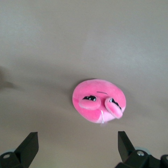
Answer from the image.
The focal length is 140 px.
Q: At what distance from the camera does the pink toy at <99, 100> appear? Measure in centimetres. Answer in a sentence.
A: The z-distance from the camera to the pink toy at <99, 100> is 37.8 centimetres.
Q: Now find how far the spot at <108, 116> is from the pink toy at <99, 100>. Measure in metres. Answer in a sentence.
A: The direct distance between the pink toy at <99, 100> and the spot at <108, 116> works out to 0.070 metres.
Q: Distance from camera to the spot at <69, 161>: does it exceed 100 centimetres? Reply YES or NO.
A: NO.
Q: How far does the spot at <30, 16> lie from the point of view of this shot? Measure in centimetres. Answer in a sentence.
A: From the lens, the spot at <30, 16> is about 54.1 centimetres away.
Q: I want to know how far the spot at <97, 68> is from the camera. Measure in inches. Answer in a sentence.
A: The spot at <97, 68> is at a depth of 21.2 inches.
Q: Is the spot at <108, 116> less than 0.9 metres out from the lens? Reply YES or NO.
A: YES.
